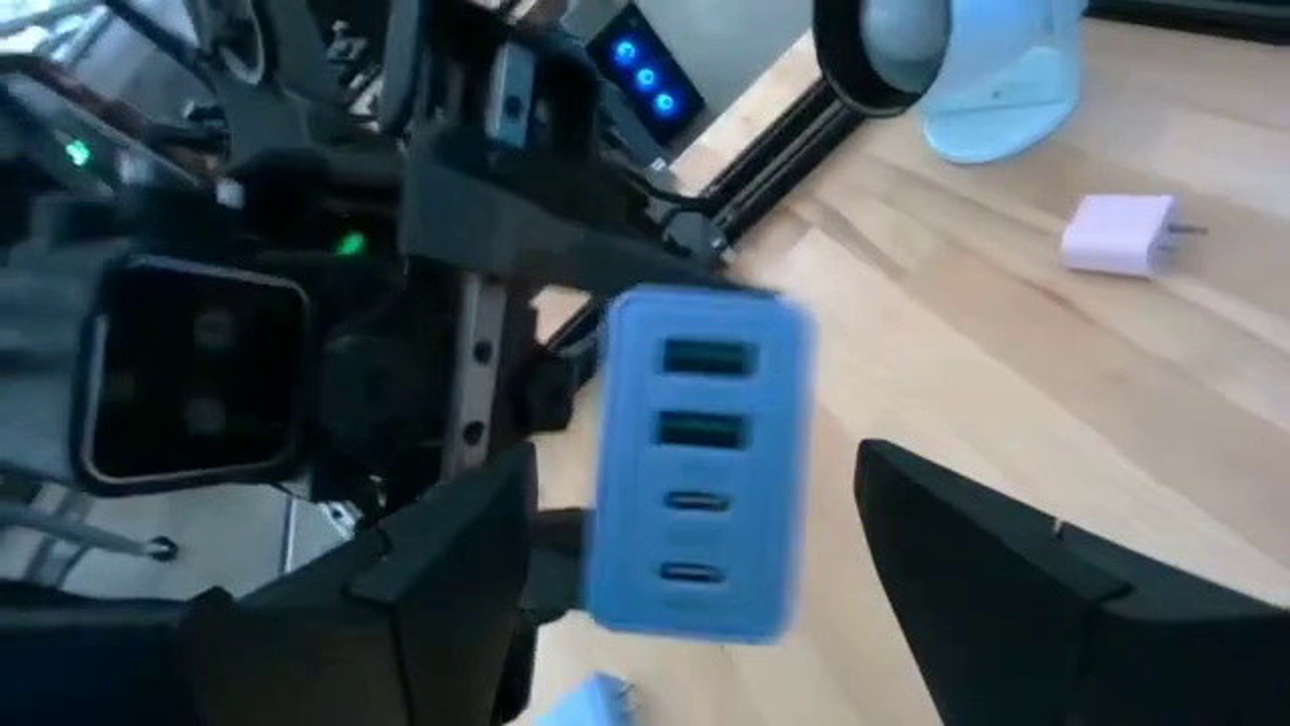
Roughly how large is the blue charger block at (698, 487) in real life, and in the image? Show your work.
True span ≈ 4.8 cm
Opposite edges: (687, 636), (713, 290)
Span in pixels = √((713 - 687)² + (636 - 290)²) = 347 px
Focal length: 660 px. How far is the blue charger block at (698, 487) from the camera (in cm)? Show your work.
Depth = focal length × true span / span in pixels = 660 × 4.8 / 347 = 9.1 cm
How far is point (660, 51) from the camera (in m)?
2.319
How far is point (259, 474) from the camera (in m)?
0.147
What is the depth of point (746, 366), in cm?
8.9
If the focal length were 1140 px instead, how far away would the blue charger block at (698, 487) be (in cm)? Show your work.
Depth = focal length × true span / span in pixels = 1140 × 4.8 / 347 = 15.8 cm
